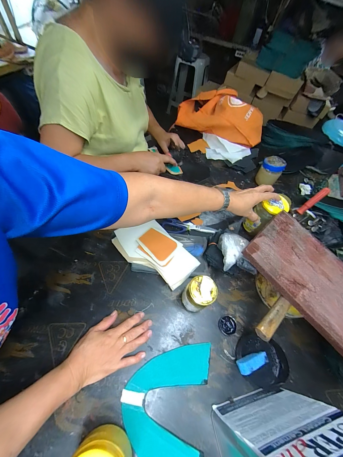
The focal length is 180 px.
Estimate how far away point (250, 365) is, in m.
0.36
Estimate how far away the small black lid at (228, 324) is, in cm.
43.1
